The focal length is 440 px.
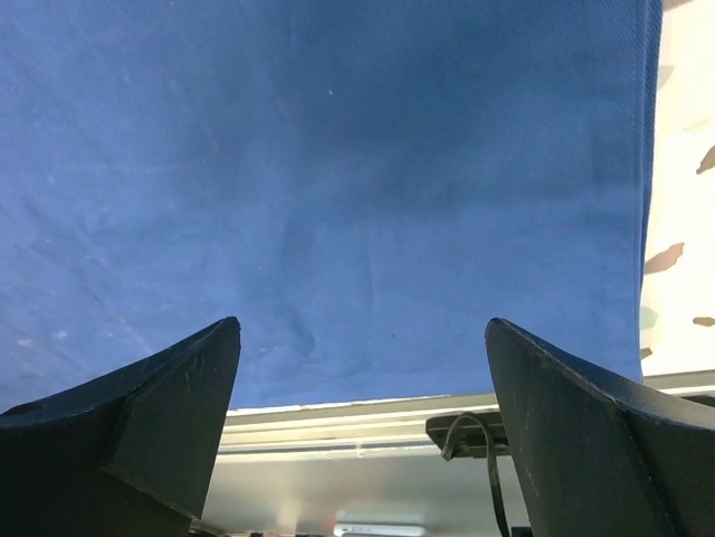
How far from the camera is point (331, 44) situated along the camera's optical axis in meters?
0.13

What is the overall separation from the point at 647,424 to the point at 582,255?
5.27 inches

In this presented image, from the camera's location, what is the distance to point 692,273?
199 mm

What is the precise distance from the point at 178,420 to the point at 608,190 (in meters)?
0.16

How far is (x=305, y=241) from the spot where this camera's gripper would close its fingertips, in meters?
0.06

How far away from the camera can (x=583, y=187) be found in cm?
15.8

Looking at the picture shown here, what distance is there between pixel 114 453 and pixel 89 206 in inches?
5.68

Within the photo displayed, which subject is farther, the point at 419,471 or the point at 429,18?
the point at 419,471

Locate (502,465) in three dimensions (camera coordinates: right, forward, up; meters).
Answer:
(0.129, 0.413, -0.180)

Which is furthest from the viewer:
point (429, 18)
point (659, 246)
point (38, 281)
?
point (38, 281)

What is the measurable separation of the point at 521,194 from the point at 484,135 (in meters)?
0.03

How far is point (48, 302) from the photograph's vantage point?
257 mm

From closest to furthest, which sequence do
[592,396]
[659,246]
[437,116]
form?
[592,396] → [437,116] → [659,246]

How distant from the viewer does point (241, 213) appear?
182 millimetres

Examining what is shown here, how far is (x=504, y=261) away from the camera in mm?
195

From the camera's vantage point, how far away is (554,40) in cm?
12.1

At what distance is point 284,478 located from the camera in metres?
0.54

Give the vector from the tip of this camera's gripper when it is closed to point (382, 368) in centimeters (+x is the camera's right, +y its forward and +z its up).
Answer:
(1.2, 13.7, -4.3)

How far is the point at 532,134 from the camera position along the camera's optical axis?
0.473ft

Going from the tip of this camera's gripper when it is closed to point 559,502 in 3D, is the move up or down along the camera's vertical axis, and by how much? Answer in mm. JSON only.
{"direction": "down", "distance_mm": 31}

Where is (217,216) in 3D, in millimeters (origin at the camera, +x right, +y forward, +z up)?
(-63, 184, 25)

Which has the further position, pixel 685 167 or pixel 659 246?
pixel 659 246

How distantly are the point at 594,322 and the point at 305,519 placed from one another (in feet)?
2.21

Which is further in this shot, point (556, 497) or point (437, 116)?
point (437, 116)

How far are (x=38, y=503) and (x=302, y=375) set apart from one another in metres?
0.25

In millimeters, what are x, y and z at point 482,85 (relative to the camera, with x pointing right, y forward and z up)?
(35, 132, 57)

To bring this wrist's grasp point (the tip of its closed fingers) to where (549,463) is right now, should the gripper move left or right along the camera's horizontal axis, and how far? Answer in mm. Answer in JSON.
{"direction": "right", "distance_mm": 43}
